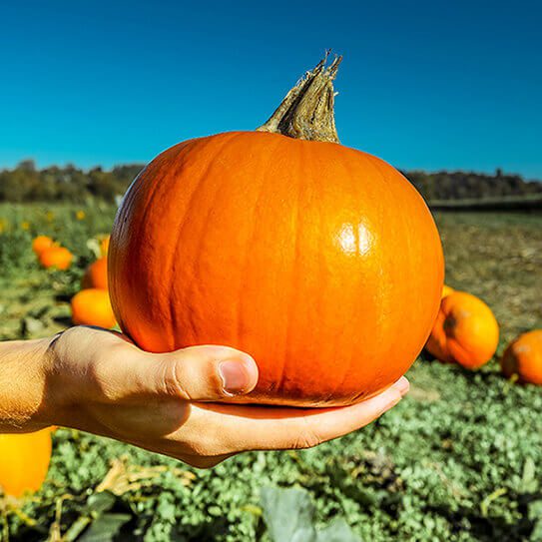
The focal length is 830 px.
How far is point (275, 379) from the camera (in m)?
0.42
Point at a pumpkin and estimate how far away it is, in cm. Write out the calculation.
Location: (279, 257)
Edge pixels: (121, 206), (438, 304)
Span in pixels = sqrt((438 - 121)**2 + (304 - 206)**2) = 332 px
Actual span ~ 16.8 cm
Distance = focal length * actual span / span in pixels = 830 * 16.8 / 332 = 42.0 cm
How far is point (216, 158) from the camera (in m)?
0.43
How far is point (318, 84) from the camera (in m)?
0.46
